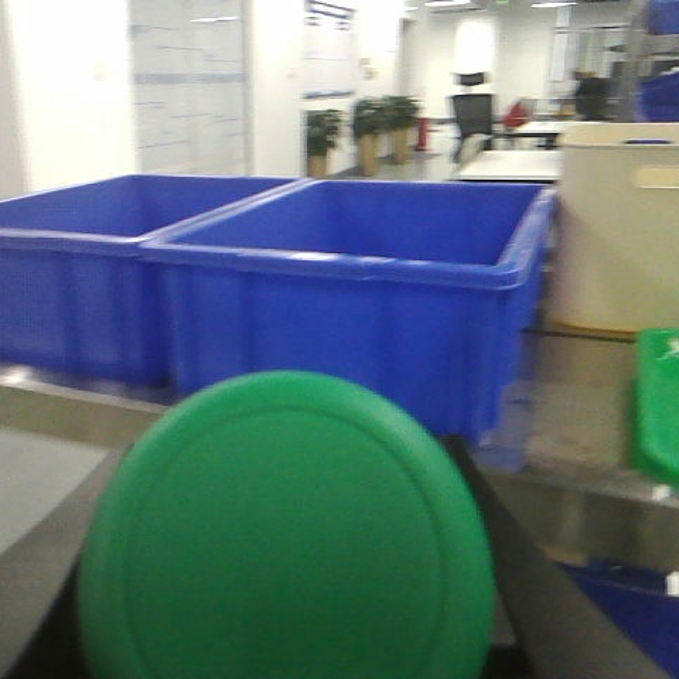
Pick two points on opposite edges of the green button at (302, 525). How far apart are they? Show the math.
Real size ≈ 4.8 cm
Edge pixels: (91, 525), (483, 525)
Size in pixels = 483 − 91 = 392 px
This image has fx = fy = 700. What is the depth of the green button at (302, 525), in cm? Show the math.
Distance from the camera = focal length × real size ÷ size in pixels = 700 × 4.8 ÷ 392 = 8.6 cm
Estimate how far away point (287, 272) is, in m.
0.619
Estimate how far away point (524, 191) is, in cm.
90.2
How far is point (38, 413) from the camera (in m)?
0.740
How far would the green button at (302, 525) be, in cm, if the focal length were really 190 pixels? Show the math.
Distance from the camera = focal length × real size ÷ size in pixels = 190 × 4.8 ÷ 392 = 2.3 cm
